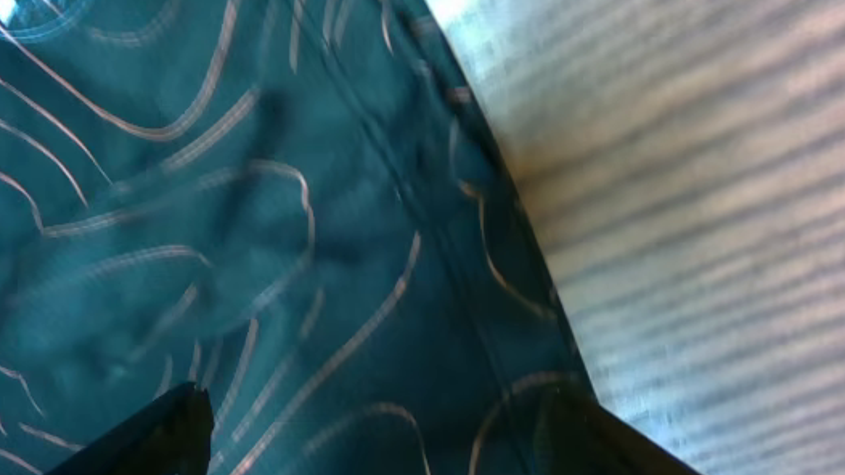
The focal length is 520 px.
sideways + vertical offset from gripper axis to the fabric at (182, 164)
Left by 5.1 cm; up by 2.8 cm.
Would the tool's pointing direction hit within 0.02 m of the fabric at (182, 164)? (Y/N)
N.
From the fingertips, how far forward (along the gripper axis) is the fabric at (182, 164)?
5.9 cm.
